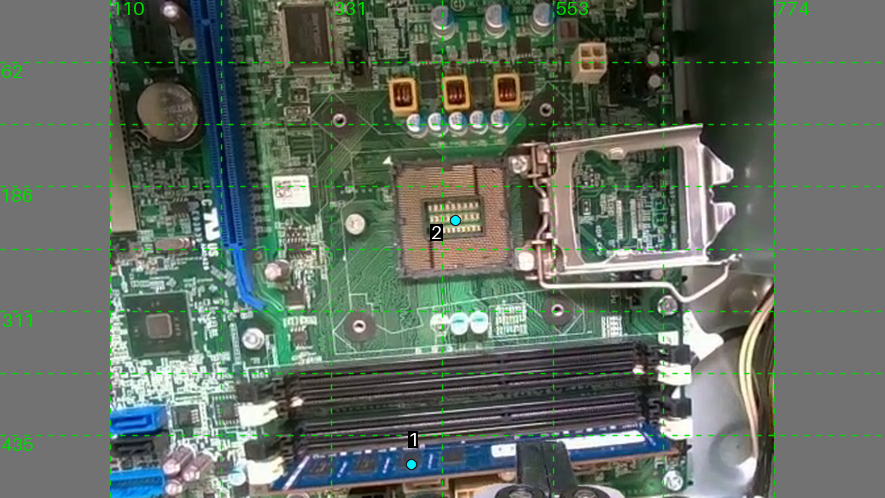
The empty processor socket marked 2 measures four centimetres across.
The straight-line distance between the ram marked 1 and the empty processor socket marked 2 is nine centimetres.
